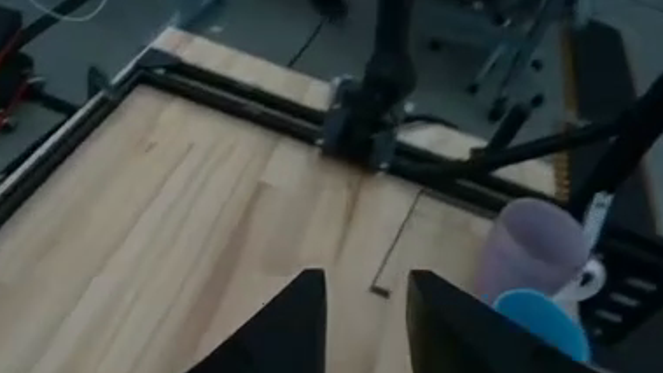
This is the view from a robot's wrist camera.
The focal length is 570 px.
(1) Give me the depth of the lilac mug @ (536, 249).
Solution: 536 millimetres
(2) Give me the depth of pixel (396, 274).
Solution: 770 millimetres
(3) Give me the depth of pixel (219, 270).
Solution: 692 millimetres
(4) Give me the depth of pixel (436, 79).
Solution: 2976 millimetres
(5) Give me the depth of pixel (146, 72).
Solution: 916 millimetres
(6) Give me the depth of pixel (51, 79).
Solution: 2219 millimetres
